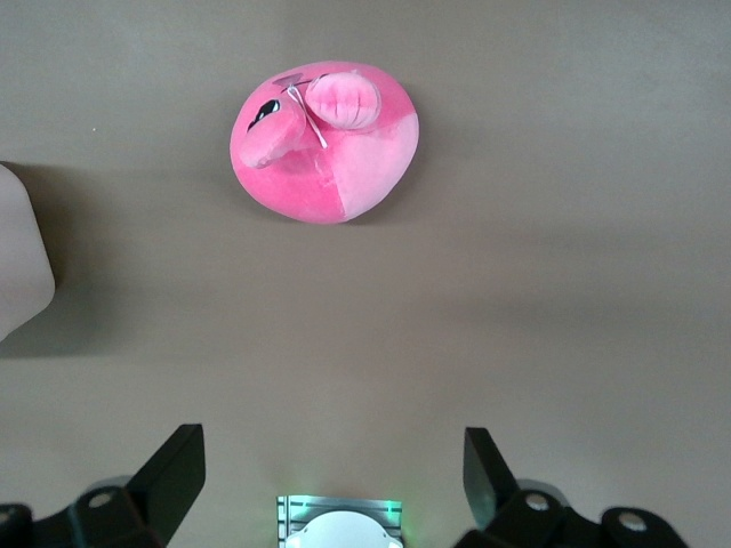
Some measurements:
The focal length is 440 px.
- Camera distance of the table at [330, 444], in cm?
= 65.2
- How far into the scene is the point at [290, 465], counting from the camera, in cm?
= 66.7
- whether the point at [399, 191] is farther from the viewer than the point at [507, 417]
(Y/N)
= N
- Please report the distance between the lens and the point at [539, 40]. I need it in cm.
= 46.9
